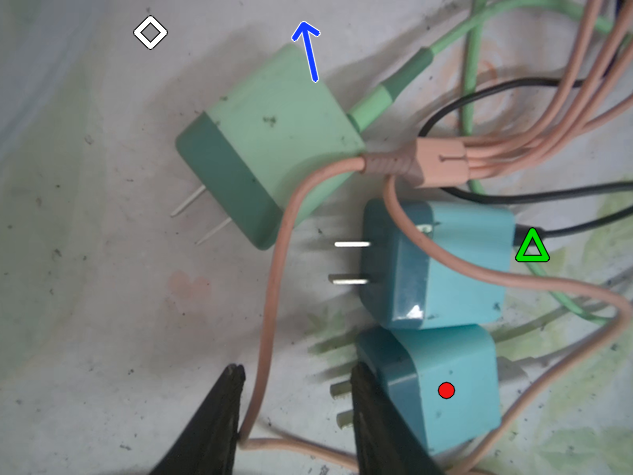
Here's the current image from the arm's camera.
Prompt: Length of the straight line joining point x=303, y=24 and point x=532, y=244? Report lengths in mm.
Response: around 115 millimetres

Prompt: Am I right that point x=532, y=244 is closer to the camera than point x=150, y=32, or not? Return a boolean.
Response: false

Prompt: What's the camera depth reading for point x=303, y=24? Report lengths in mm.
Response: around 94 millimetres

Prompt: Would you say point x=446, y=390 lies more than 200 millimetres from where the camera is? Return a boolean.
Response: false

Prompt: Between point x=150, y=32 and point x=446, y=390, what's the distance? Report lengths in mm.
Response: around 156 millimetres

